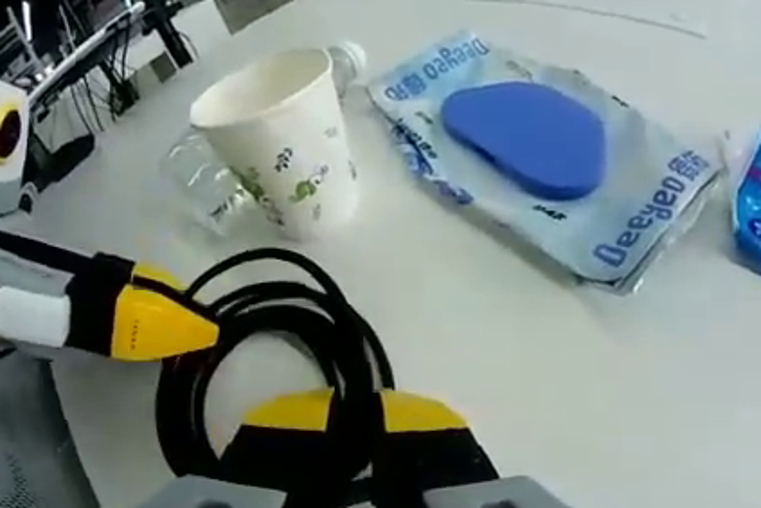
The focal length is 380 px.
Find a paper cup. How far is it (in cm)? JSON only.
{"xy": [268, 117], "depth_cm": 13.8}
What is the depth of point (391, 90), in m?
0.251
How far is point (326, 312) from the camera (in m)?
0.159
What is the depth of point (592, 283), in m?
0.122
